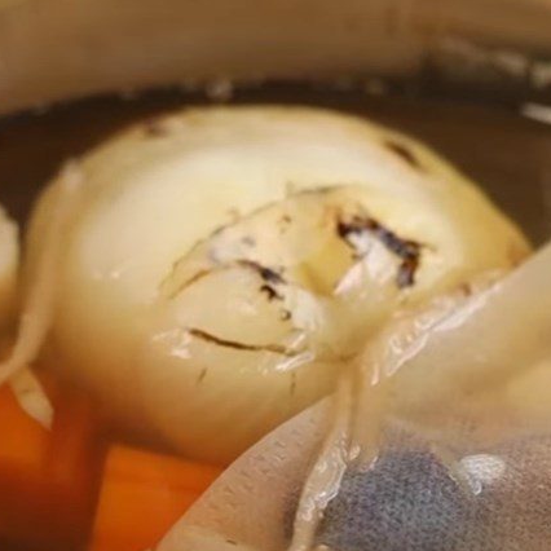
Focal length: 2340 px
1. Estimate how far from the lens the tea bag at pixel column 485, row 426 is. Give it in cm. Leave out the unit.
34.5
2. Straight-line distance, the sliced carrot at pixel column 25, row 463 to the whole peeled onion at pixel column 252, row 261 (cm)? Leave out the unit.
4.7
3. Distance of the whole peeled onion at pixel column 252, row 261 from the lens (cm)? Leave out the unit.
35.5
